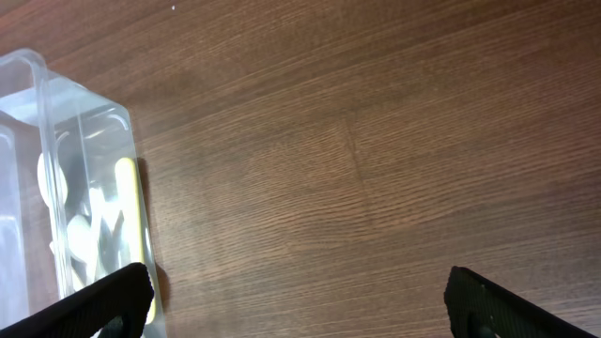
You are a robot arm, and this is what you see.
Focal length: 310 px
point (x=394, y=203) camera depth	0.246 meters
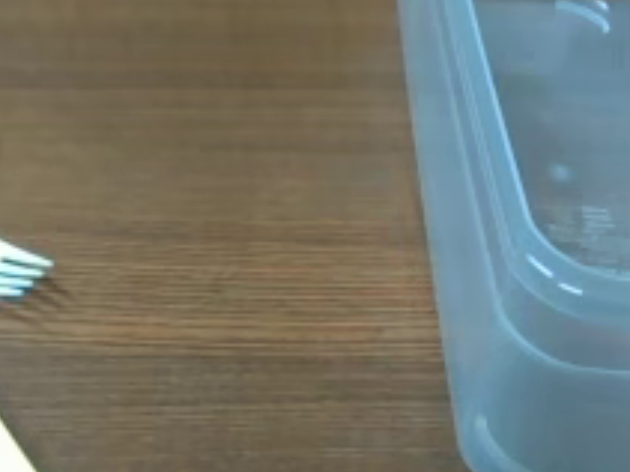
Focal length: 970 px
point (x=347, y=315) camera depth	0.326 meters
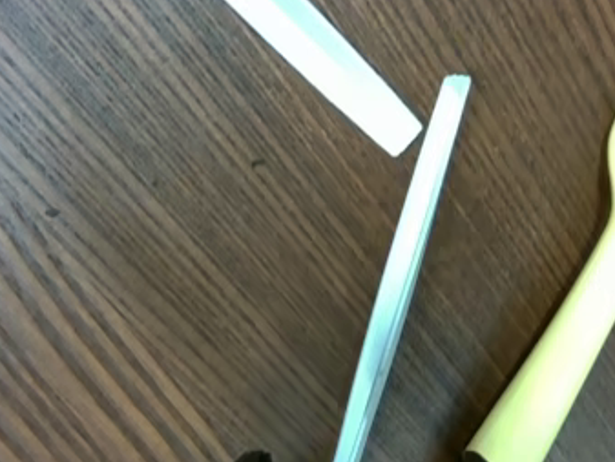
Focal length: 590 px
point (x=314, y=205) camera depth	0.129 meters
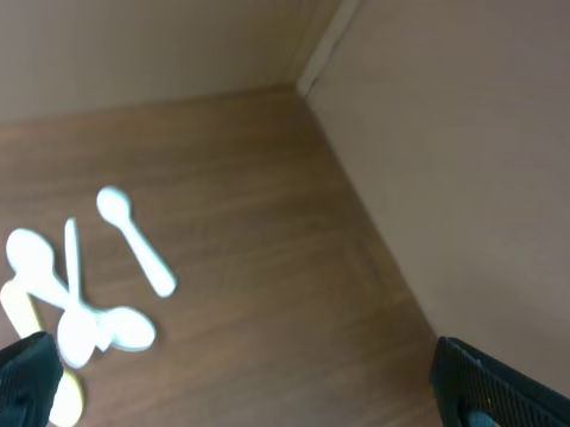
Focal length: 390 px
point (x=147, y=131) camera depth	0.524 meters
